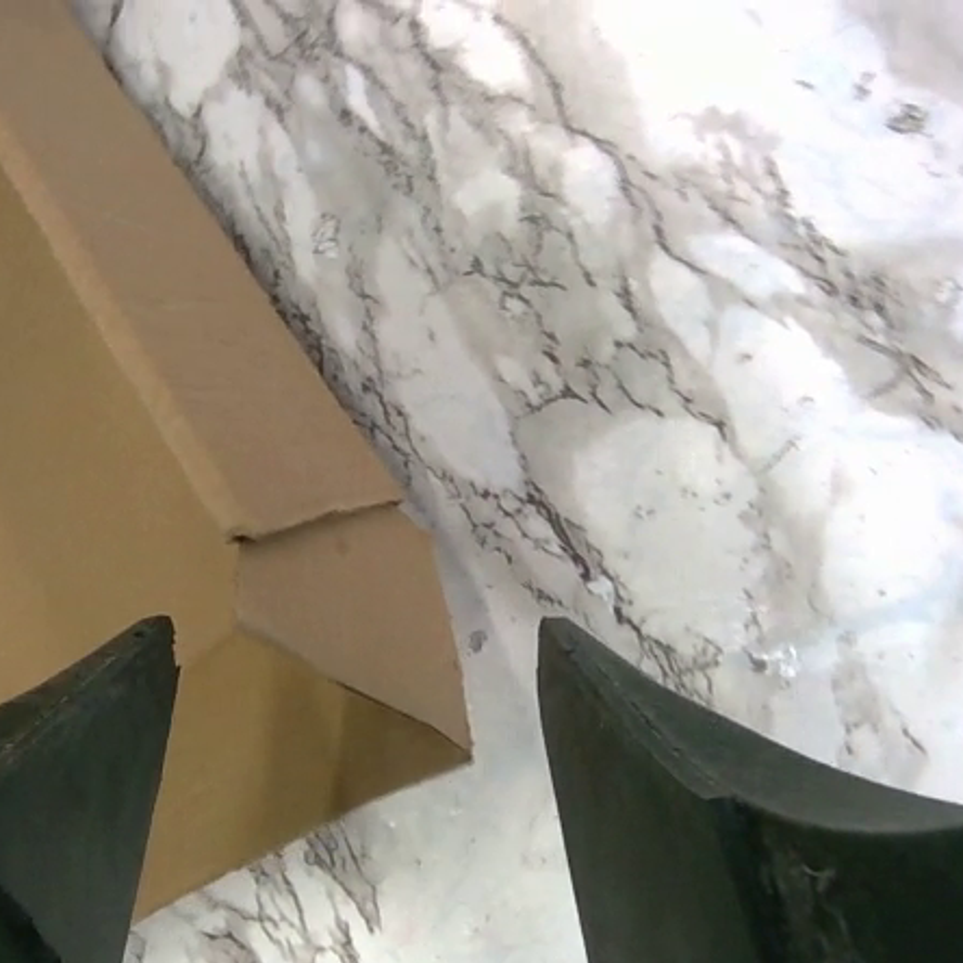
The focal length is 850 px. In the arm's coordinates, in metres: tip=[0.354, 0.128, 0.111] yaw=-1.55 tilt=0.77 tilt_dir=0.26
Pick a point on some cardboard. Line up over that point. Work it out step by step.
Cardboard: pixel (5, 413)
Where the gripper would land: (362, 629)
Offset right in the image ~ -0.135 m
Offset up in the image ~ 0.042 m
Image right, in the arm's axes = (cos(yaw), sin(yaw)) = (cos(-1.55), sin(-1.55)) = (0.021, -1.000)
Image up, in the arm's axes = (-sin(yaw), cos(yaw)) = (1.000, 0.021)
Move = offset right * image right + offset up * image up = -0.135 * (0.021, -1.000) + 0.042 * (1.000, 0.021) = (0.039, 0.136) m
Target = tip + move = (0.354, 0.128) + (0.039, 0.136) = (0.393, 0.264) m
Length of the move = sqrt(0.039**2 + 0.136**2) = 0.141 m
Lined up to begin with (within 0.02 m)? 0.141 >= 0.02, so no
